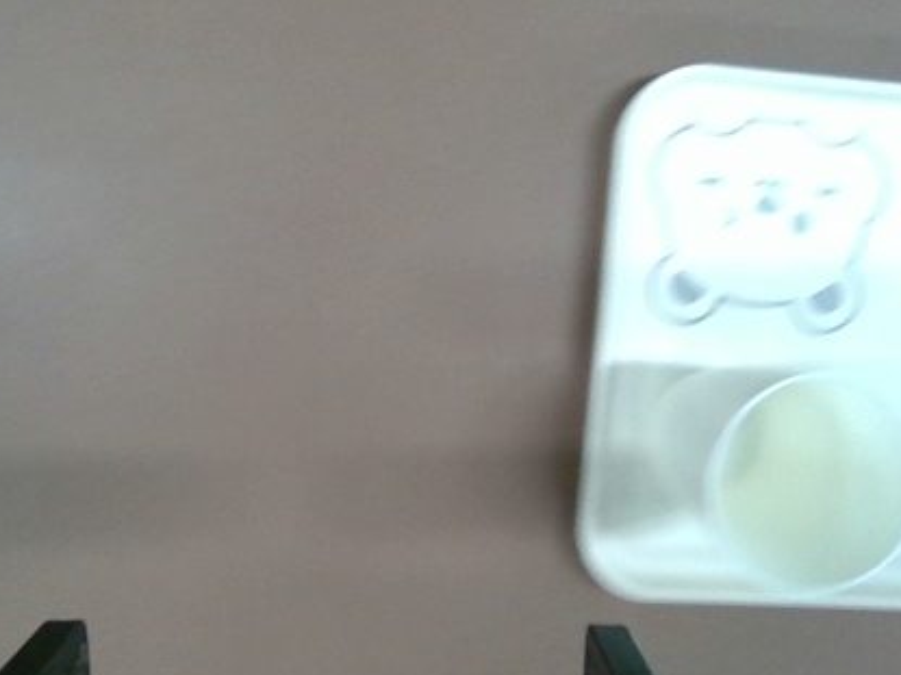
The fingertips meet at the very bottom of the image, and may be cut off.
> depth from camera for the tray @ (804, 222)
a. 350 mm b. 760 mm
a
> In the camera's picture, would you move the gripper up or down to point at the tray @ (804, 222)?
a. down b. up
b
> Lateral offset, tool tip to the cup @ (804, 463)?
a. left: 187 mm b. right: 187 mm
b
> Looking down the gripper's axis, how far ahead of the tips is the cup @ (804, 463)?
a. 279 mm b. 193 mm c. 133 mm d. 403 mm
b
> Compute the lateral displacement of the tray @ (804, 222) from the center of the fingertips.
a. right: 183 mm b. left: 183 mm
a
